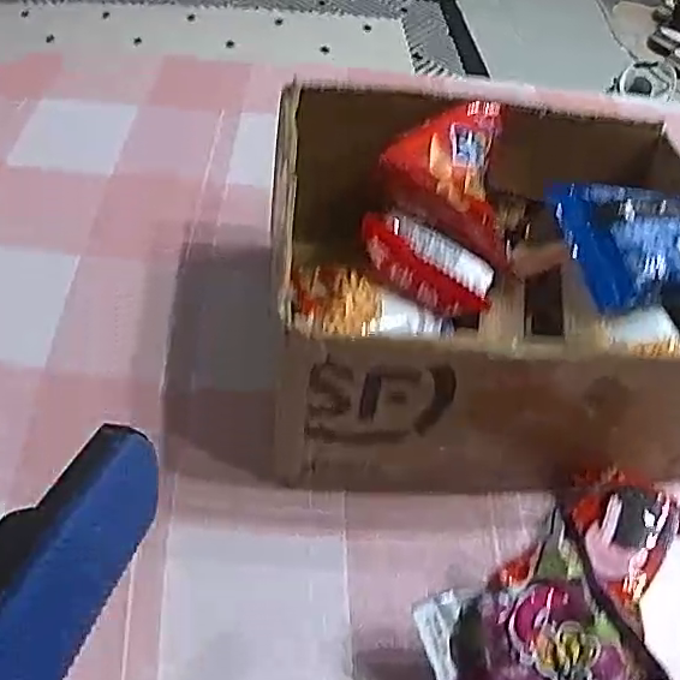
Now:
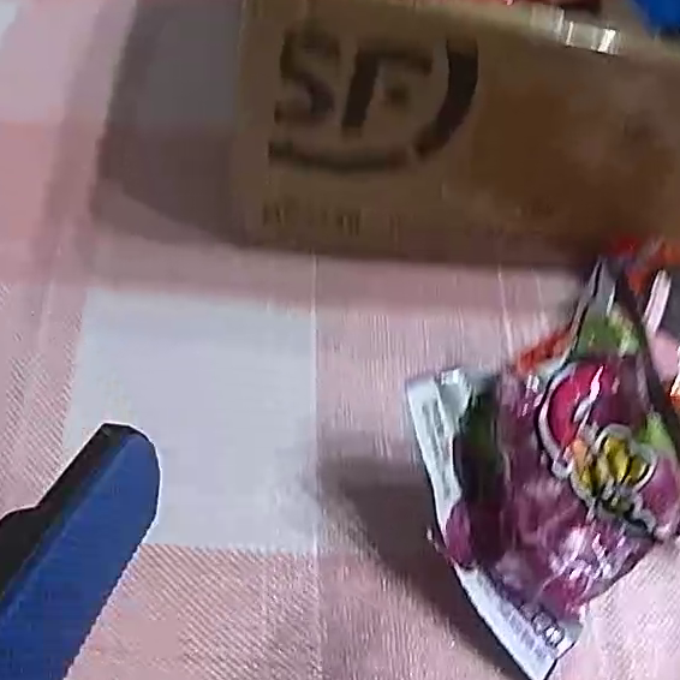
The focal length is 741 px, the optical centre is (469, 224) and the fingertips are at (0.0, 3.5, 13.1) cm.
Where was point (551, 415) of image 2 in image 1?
[517, 623]
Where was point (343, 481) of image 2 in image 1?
[371, 664]
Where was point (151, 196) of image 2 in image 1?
[210, 445]
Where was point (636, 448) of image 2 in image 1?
[585, 639]
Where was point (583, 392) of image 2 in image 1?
[540, 606]
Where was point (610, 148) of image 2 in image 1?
[567, 411]
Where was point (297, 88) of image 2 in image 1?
[323, 396]
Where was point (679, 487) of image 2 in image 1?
[623, 662]
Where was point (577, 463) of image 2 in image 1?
[541, 651]
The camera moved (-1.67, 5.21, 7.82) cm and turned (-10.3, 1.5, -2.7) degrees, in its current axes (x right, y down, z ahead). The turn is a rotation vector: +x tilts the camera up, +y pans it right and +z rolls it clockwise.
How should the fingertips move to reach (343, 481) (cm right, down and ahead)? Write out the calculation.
Same point in image 1: (371, 664)
Lens distortion: too large to triangulate
Estimated depth ≈ 22.3 cm
Right of the camera ≈ -4.0 cm
Down from the camera ≈ 8.2 cm
Offset = (right, down, depth) - fingertips = (-4.0, 8.2, 22.3) - (0.0, 3.5, 13.1) = (-4.0, 4.7, 9.2) cm
Between the fingers? no
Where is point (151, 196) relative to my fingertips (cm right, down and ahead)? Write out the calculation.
Same point in image 1: (210, 445)
Lens distortion: too large to triangulate
Estimated depth ≈ 27.2 cm
Right of the camera ≈ -12.5 cm
Down from the camera ≈ -1.1 cm
Offset = (right, down, depth) - fingertips = (-12.5, -1.1, 27.2) - (0.0, 3.5, 13.1) = (-12.5, -4.6, 14.1) cm
Between the fingers? no
